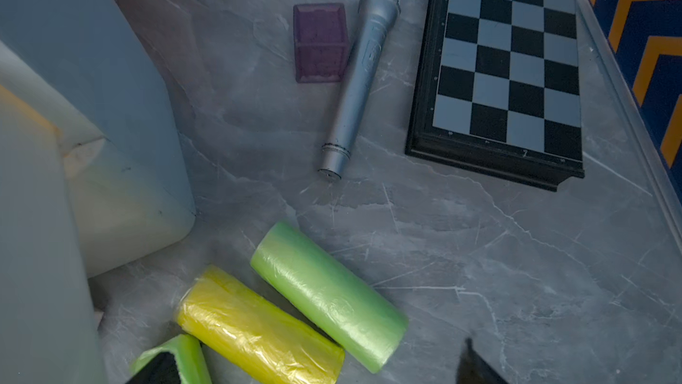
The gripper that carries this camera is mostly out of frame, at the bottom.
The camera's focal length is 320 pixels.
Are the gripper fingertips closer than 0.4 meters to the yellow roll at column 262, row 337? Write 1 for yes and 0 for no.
1

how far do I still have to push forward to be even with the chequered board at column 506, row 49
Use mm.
About 310 millimeters

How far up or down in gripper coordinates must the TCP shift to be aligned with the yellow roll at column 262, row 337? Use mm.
Down by 116 millimeters

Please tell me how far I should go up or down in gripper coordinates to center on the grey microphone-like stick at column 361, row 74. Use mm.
Up by 34 millimeters

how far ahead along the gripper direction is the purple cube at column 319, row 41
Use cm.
About 29.1 centimeters

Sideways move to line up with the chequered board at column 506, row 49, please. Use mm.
Right by 204 millimeters

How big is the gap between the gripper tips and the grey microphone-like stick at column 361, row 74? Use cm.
About 29.6 centimeters

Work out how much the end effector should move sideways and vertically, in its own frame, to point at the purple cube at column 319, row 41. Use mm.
Right by 3 millimeters / up by 63 millimeters

